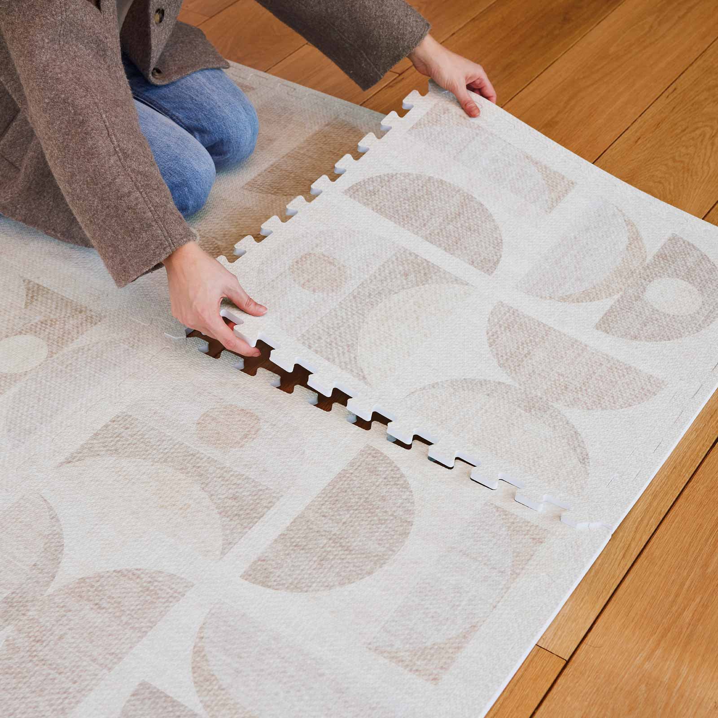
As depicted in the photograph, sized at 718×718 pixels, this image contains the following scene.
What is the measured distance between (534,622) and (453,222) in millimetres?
585

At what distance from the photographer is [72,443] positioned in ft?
3.08

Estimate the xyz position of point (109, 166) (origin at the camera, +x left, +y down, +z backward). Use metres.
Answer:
(0.27, -0.21, -0.90)

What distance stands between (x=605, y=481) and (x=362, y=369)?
0.30 m

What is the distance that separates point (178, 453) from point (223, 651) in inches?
9.6

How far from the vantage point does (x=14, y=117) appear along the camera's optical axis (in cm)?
112

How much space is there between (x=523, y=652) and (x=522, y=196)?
0.68m

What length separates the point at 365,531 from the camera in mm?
858

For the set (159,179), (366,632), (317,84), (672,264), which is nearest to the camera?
(366,632)

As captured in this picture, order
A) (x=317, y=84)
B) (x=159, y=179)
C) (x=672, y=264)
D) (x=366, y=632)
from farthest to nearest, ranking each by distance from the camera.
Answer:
(x=317, y=84) > (x=672, y=264) > (x=159, y=179) > (x=366, y=632)

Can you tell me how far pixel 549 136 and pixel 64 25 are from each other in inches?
33.3

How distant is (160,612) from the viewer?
80cm

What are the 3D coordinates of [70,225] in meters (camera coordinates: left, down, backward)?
(0.40, -0.18, -1.14)

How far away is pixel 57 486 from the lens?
35.4 inches

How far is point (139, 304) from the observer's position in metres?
1.11

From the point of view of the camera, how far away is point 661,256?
1153mm

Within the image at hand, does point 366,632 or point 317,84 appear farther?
point 317,84

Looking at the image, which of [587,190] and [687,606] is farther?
[587,190]

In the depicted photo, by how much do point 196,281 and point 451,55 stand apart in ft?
2.05

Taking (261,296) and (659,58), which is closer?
(261,296)

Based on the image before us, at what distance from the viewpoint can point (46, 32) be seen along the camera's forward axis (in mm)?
902

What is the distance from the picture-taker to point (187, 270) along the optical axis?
929 millimetres

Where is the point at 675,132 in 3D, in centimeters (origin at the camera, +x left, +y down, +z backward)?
(-55, -40, -143)
